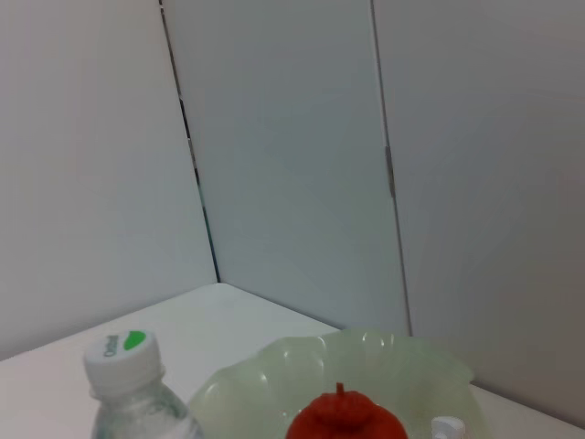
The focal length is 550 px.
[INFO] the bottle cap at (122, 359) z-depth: 23.6 cm
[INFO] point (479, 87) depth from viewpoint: 41.6 cm
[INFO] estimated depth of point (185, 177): 83.0 cm
